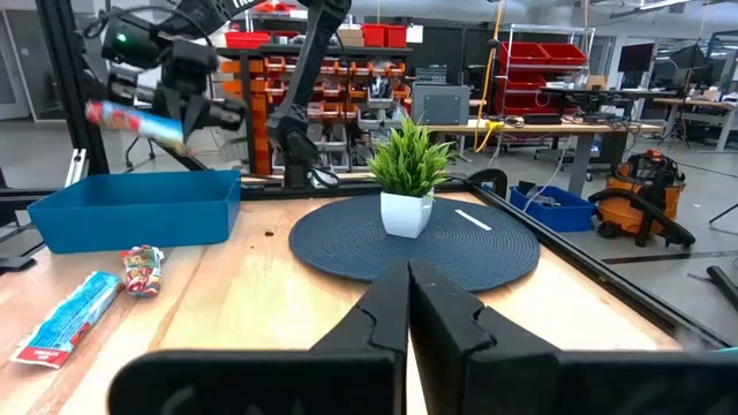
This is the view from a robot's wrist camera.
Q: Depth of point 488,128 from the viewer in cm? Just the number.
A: 246.9
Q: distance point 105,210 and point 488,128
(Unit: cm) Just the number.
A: 233.7
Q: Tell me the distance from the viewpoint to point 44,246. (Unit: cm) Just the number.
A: 53.1
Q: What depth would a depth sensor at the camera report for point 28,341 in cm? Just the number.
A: 32.0
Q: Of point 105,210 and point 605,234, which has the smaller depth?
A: point 105,210
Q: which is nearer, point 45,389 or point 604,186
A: point 45,389
